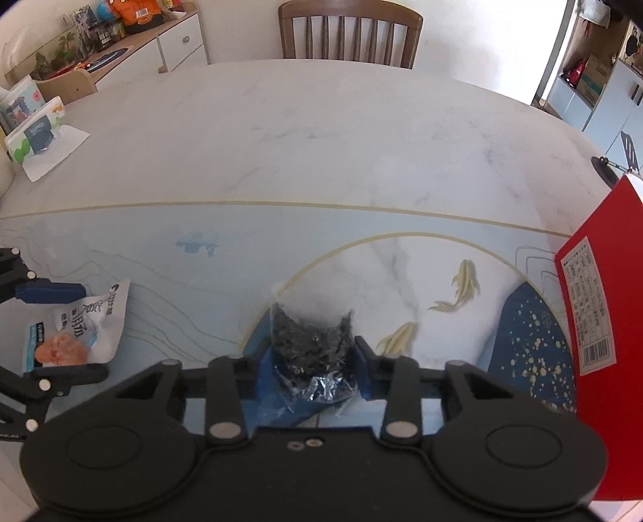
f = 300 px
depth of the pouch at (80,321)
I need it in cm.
15.9

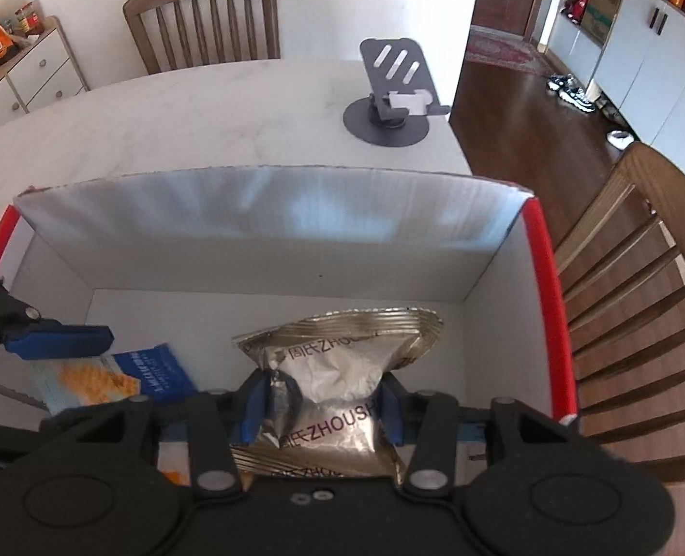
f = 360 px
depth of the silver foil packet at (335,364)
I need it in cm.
11.7

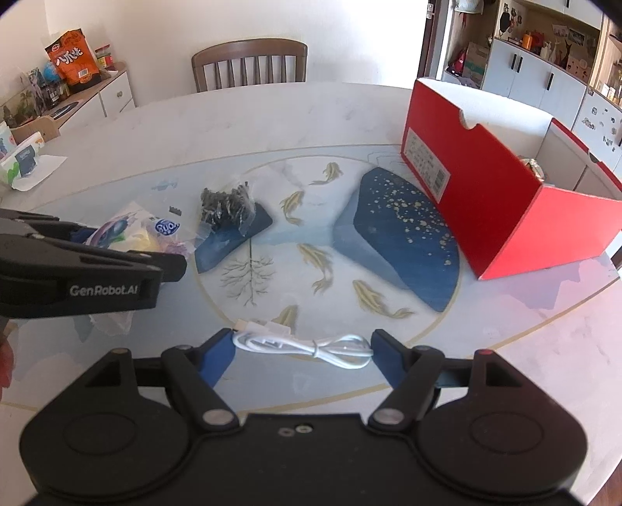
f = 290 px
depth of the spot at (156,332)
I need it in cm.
18.5

